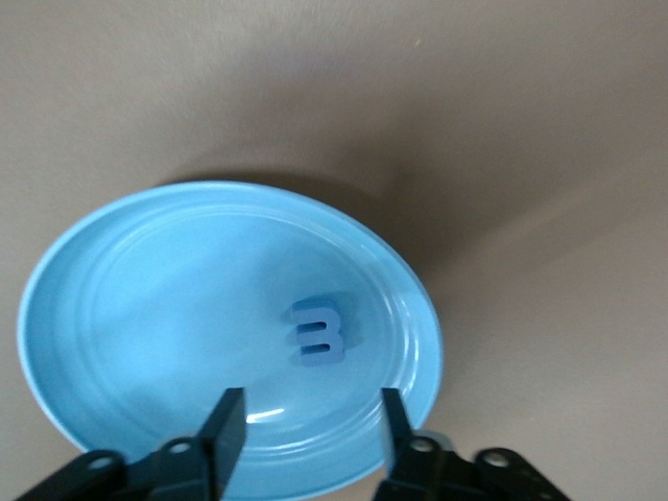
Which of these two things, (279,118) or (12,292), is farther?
(12,292)

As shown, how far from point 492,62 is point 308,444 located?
21.8 cm

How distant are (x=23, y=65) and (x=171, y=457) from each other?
15.6cm

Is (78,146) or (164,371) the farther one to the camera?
(164,371)

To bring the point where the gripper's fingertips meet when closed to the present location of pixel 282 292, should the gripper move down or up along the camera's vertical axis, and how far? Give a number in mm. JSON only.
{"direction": "up", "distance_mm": 44}

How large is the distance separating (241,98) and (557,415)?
0.841 ft

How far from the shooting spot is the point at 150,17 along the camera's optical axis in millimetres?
150

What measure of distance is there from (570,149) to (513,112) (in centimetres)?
3.4

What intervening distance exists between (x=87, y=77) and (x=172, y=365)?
0.457ft

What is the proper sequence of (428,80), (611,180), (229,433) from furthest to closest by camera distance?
(611,180), (428,80), (229,433)

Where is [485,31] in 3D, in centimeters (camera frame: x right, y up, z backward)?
(5.9, 8.8, -15.8)

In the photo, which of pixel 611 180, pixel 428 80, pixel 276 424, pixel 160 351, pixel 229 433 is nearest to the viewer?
pixel 229 433

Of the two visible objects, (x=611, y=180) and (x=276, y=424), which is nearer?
(x=611, y=180)

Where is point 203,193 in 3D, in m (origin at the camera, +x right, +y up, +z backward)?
(-0.052, 0.024, -0.157)

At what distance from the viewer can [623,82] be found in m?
0.169

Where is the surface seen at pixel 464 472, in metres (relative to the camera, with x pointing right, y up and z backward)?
(0.035, -0.059, -0.109)

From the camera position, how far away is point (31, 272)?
0.635 feet

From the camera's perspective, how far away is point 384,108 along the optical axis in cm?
16.8

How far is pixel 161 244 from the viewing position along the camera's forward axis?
180 mm

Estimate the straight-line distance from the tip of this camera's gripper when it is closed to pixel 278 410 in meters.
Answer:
0.073

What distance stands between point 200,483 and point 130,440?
0.161 metres

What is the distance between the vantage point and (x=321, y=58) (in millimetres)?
159

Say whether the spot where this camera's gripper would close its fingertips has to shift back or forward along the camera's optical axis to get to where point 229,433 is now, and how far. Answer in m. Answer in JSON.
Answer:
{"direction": "back", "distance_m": 0.029}

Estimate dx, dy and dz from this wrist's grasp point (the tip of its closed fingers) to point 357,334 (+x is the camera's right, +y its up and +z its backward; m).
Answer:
(0.021, 0.022, -0.042)

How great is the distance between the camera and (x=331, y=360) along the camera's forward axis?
0.693 feet

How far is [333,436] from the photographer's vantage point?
23.3 centimetres

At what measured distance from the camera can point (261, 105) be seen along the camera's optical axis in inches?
6.51
